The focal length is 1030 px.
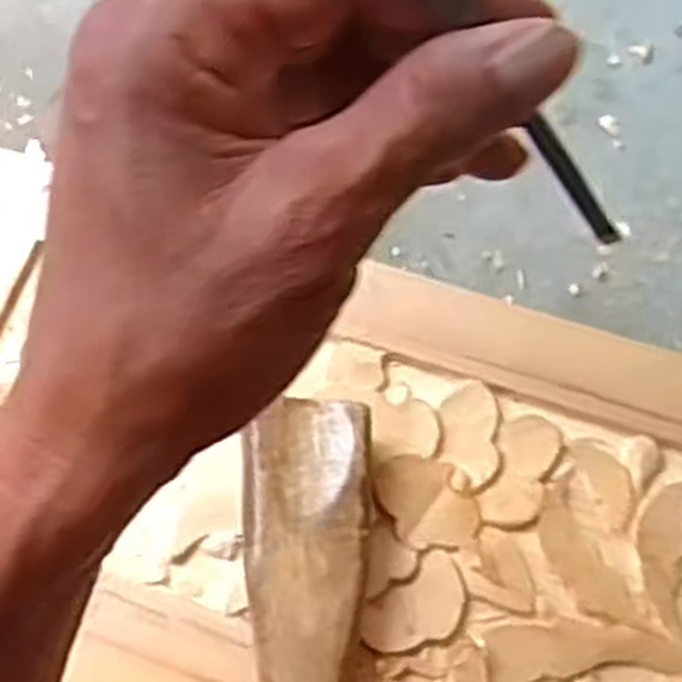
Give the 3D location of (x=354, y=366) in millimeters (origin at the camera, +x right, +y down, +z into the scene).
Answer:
(6, 14, 589)

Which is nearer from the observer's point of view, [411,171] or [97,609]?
[411,171]

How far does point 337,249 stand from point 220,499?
363 millimetres

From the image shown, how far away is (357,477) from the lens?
0.516 m

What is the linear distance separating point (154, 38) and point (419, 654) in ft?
1.329

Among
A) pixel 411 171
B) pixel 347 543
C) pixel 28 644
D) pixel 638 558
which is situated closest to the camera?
pixel 411 171

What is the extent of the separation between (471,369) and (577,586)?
0.126 metres

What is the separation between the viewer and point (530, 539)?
56.1 cm

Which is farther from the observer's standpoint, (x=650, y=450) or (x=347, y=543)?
(x=650, y=450)

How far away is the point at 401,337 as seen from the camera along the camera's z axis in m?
0.601

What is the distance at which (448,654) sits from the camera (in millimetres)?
530

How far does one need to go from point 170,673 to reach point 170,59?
0.376 m

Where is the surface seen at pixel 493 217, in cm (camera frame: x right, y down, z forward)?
(18.1, -15.1, 129.9)

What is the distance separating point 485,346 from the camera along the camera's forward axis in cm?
59.8

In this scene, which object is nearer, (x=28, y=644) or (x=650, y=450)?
(x=28, y=644)

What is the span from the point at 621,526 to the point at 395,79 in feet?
1.333

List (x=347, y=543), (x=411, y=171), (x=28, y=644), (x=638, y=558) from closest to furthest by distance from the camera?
(x=411, y=171) → (x=28, y=644) → (x=347, y=543) → (x=638, y=558)

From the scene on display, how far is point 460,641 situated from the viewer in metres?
0.530

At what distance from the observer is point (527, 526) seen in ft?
1.847

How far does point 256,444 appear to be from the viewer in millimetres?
519

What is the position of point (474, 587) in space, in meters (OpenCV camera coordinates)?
(0.066, 0.125, 0.545)

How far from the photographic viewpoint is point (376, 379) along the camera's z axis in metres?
0.586

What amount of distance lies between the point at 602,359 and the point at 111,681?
31.0 cm
